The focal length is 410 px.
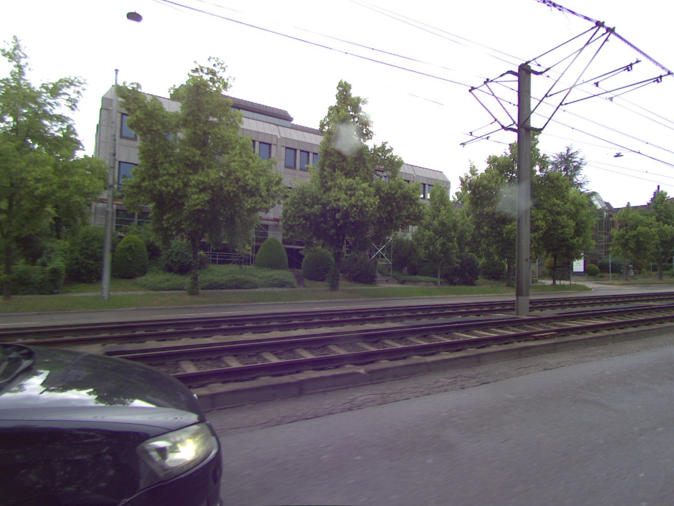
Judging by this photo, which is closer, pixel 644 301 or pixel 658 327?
pixel 658 327

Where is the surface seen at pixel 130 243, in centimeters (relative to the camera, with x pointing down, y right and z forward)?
(-58, -1226, 2399)

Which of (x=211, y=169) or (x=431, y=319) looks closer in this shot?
(x=431, y=319)

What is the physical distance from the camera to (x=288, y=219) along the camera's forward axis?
22.0 m

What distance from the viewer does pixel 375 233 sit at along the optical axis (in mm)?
24265

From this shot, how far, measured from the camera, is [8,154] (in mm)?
13932

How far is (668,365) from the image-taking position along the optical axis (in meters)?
6.31

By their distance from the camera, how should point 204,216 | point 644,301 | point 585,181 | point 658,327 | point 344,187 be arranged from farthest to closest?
point 585,181
point 344,187
point 204,216
point 644,301
point 658,327

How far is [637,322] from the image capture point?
965 centimetres

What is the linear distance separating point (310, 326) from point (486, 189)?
85.5 feet

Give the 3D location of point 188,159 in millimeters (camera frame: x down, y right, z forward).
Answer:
(-3950, -6539, 18019)

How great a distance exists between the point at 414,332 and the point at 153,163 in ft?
45.2

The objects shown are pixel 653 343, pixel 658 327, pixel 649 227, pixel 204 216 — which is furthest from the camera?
pixel 649 227

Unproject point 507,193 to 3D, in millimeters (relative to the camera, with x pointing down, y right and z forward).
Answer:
(-4243, 12623, 31558)

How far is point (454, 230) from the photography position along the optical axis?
27.6 meters

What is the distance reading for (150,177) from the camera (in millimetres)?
17332

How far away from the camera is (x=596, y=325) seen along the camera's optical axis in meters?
9.96

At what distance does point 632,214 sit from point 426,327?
152 ft

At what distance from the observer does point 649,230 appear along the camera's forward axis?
4380 centimetres

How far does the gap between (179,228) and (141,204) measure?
6.88 feet

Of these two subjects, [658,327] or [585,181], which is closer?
[658,327]

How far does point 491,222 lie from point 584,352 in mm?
25986

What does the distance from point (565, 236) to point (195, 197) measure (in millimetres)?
29855
